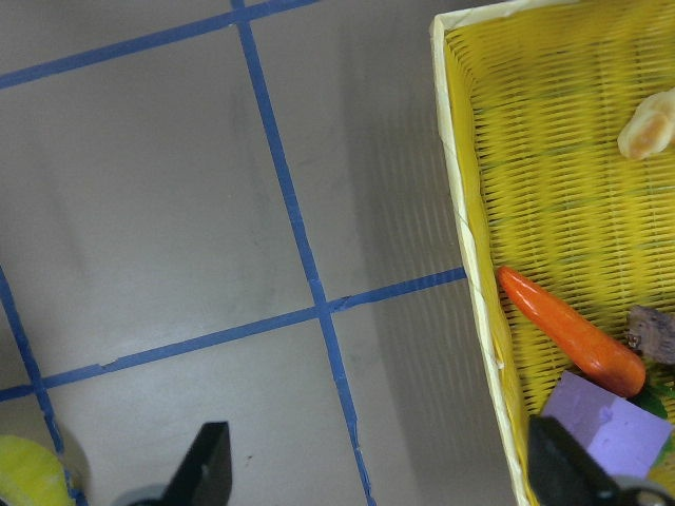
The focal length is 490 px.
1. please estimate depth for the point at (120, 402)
Roughly 41.0cm
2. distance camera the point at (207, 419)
Roughly 41.4cm
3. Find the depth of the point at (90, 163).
Roughly 38.1cm
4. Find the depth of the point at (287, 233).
Roughly 39.3cm
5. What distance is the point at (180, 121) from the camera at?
Roughly 37.8cm
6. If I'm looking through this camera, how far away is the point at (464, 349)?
Roughly 41.2cm
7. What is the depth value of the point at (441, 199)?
Roughly 39.2cm
